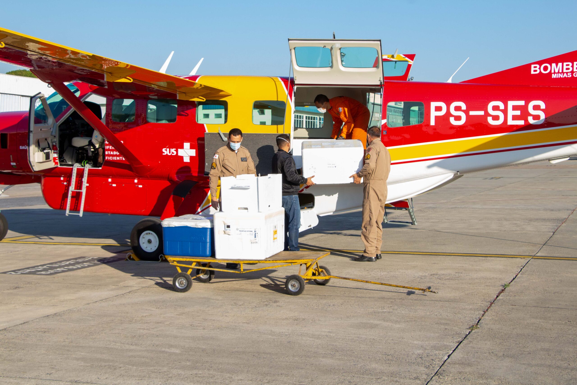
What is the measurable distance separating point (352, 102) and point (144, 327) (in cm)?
558

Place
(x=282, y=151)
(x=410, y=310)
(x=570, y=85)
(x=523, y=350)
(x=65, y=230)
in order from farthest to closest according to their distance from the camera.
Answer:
1. (x=65, y=230)
2. (x=570, y=85)
3. (x=282, y=151)
4. (x=410, y=310)
5. (x=523, y=350)

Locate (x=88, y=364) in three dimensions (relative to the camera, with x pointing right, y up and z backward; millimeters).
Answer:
(-1682, -1442, -4441)

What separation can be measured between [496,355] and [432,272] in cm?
331

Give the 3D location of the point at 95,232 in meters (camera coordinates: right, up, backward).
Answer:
(-4.49, -0.93, -12.28)

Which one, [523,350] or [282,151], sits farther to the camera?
[282,151]

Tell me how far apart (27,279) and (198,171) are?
3.30 meters

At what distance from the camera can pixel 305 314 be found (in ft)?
19.1

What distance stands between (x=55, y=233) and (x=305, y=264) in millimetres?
7175

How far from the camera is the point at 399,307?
19.6 ft

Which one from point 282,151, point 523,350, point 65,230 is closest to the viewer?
point 523,350

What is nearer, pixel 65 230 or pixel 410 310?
pixel 410 310

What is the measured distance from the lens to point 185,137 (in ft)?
31.2

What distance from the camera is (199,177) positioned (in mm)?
9500

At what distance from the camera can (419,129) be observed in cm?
924

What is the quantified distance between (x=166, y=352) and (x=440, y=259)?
5.47m

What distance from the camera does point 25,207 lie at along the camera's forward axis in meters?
17.1

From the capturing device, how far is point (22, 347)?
484 centimetres

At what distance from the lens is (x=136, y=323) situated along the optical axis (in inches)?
218

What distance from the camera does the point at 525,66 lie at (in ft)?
31.7

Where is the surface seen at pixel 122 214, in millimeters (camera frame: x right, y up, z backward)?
(-3037, -397, -9703)

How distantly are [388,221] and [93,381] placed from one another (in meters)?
10.1
